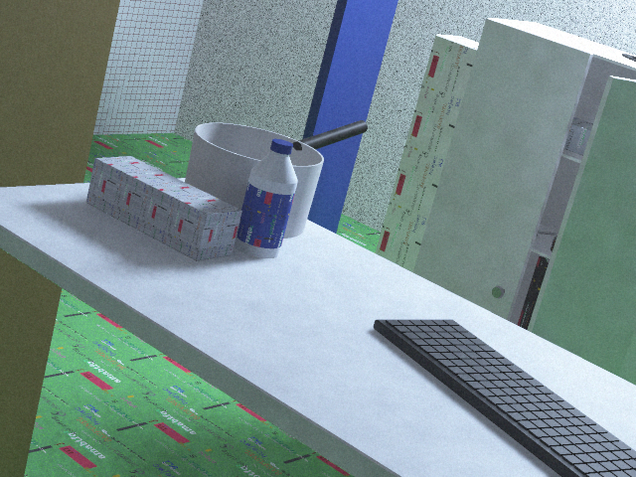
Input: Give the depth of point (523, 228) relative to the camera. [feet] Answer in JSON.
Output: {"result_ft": 9.1}
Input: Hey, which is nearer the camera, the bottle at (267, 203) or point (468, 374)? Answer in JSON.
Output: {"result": "point (468, 374)"}
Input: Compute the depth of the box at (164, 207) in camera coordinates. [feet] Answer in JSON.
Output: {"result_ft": 5.8}
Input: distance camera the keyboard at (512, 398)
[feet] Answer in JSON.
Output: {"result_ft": 4.9}
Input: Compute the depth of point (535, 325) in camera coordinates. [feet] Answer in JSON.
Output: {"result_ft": 8.3}
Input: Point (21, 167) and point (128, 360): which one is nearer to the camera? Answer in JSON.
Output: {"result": "point (21, 167)"}
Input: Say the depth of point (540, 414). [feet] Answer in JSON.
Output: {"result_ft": 4.8}
